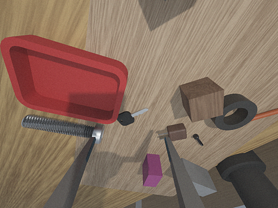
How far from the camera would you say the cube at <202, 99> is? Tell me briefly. Around 129mm.
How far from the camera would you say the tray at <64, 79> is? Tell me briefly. Around 150mm.
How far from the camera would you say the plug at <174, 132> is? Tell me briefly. Around 188mm.
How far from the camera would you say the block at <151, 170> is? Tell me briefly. Around 220mm.
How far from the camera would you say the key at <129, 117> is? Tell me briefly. Around 186mm.
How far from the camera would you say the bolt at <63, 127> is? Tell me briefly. Around 175mm.
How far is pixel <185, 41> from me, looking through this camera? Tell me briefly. Somewhere near 130mm.
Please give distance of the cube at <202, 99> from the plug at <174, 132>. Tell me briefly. Around 78mm.
